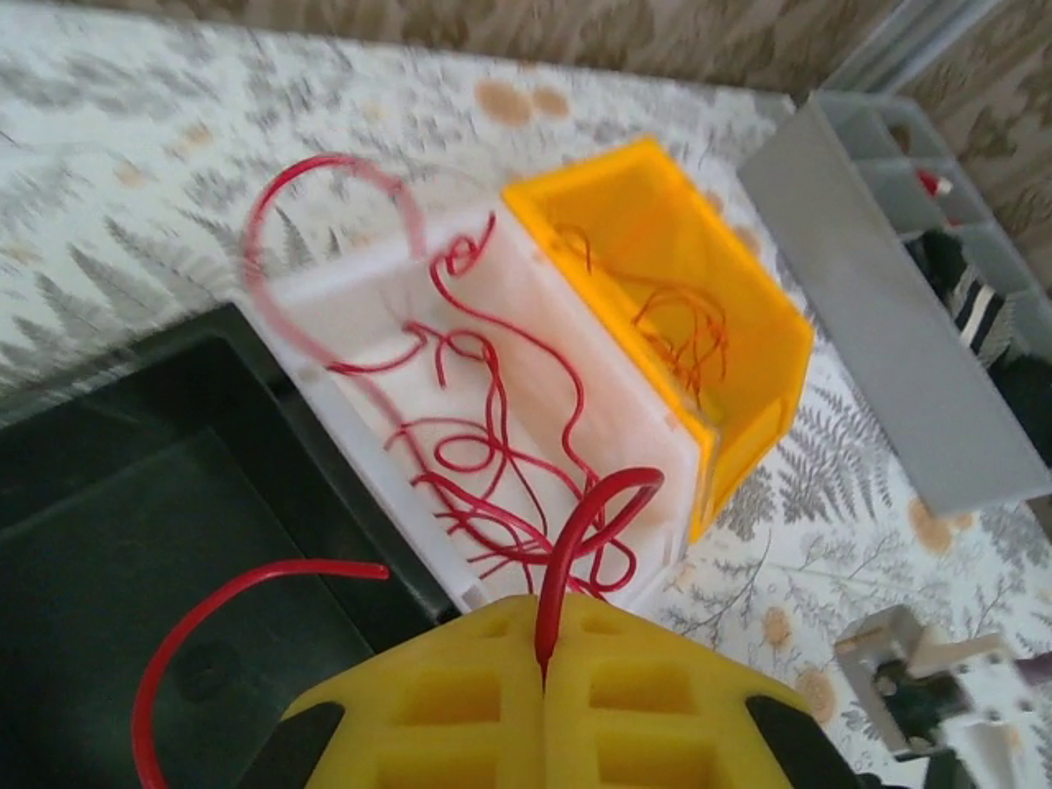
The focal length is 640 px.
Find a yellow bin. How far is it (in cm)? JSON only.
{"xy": [641, 245], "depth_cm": 36.9}
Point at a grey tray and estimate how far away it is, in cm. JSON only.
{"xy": [834, 188], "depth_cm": 44.3}
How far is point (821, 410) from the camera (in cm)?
43.9
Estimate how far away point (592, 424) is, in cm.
28.9
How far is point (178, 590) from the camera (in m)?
0.231
